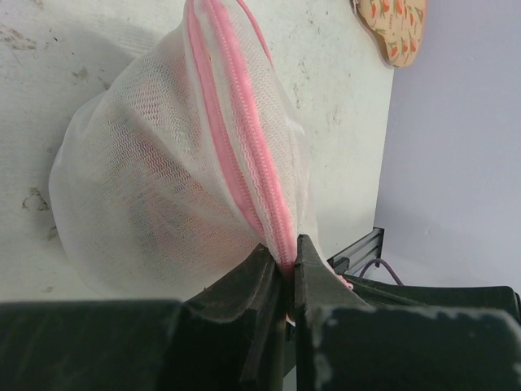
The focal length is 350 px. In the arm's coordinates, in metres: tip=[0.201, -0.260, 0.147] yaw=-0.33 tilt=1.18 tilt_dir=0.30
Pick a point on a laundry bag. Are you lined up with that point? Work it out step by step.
Laundry bag: at (180, 186)
Going straight down, the gripper lands at: (93, 195)
Offset right in the image ≈ -0.019 m (as if seen from straight overhead; perspective puts the point's pixel right of the landing spot)
Offset up in the image ≈ 0.023 m
Image right, in the arm's axes = (cos(yaw), sin(yaw)) = (cos(-0.33), sin(-0.33)) = (0.946, -0.324)
Image up, in the arm's axes = (-sin(yaw), cos(yaw)) = (0.324, 0.946)
Move = offset right * image right + offset up * image up = -0.019 * (0.946, -0.324) + 0.023 * (0.324, 0.946) = (-0.011, 0.028) m
New position = tip + move = (0.201, -0.260) + (-0.011, 0.028) = (0.190, -0.232) m
Length of the move = sqrt((-0.011)^2 + 0.028^2) = 0.030 m
Lined up (within 0.02 m)? 0.030 >= 0.02, so no
